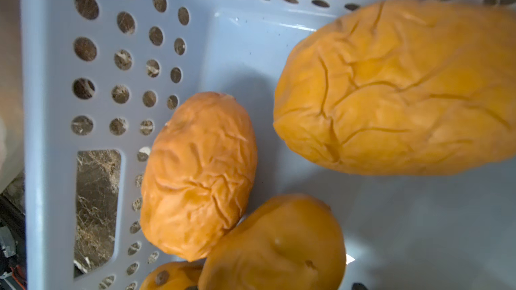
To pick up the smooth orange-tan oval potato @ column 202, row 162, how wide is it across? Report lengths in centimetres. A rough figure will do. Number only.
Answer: 5
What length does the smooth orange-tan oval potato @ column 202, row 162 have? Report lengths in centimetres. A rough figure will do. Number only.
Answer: 8
